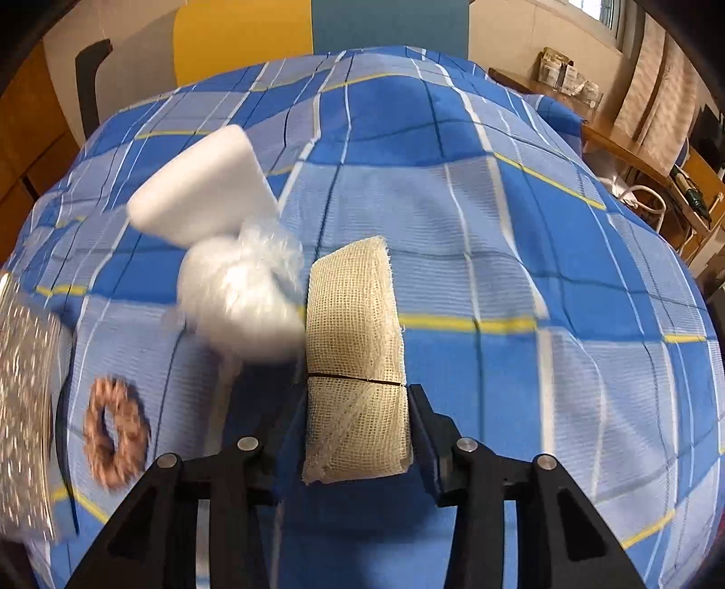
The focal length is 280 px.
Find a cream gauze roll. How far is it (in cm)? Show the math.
Position in the image: (353, 357)
Edge pixels: (306, 364), (403, 355)
Size in pixels = √((403 - 306)² + (364 - 355)²) = 97 px
Physical size ≈ 4.2 cm
Depth = focal length · physical size / size in pixels = 280 · 4.2 / 97 = 12.1 cm
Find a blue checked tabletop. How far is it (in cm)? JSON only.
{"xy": [520, 226], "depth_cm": 17.5}
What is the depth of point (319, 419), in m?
0.106
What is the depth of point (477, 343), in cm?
14.0
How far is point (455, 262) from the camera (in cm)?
16.5
